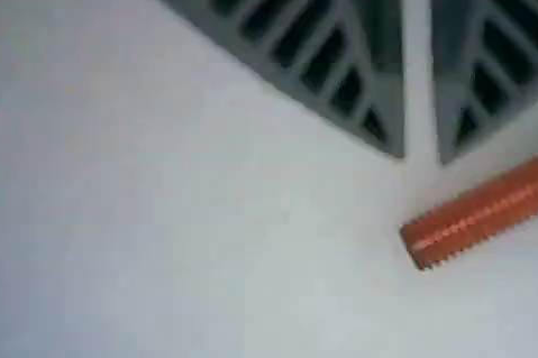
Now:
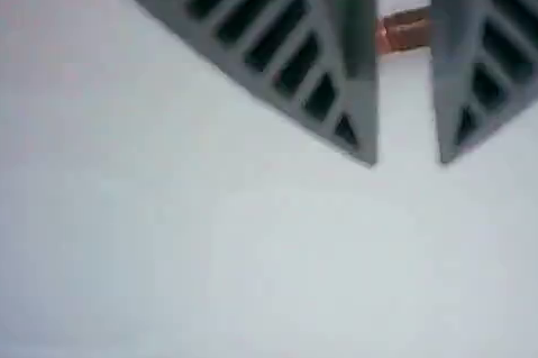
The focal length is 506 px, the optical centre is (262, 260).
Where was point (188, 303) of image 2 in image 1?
[88, 268]
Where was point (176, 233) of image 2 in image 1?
[64, 198]
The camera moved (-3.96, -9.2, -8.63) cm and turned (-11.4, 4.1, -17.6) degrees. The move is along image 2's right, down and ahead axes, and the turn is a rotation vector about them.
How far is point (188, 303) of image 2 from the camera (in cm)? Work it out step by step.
In image 1: (88, 268)
Lens distortion: small
Corrected for the turn = (88, 268) rotated by (11.4, -4.1, 17.6) degrees = (63, 104)
Parallax in y = 104 - 303 = -199 px
Pixels from centre = 104 - 260 = -156 px
Depth = (focal length * move down - pixels from centre * move ahead) / parallax = (506 * (-9.2) - (-156) * (-8.63)) / (-199) = (-4655.2 - 1346.28) / (-199) = -6001.48 / (-199) = 30.2 cm
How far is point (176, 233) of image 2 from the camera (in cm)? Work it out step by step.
In image 1: (64, 198)
Lens distortion: small
Corrected for the turn = (64, 198) rotated by (11.4, -4.1, 17.6) degrees = (55, 20)
Parallax in y = 20 - 233 = -213 px
Pixels from centre = 20 - 260 = -240 px
Depth = (focal length * move down - pixels from centre * move ahead) / parallax = (506 * (-9.2) - (-240) * (-8.63)) / (-213) = (-4655.2 - 2071.2) / (-213) = -6726.4 / (-213) = 31.6 cm
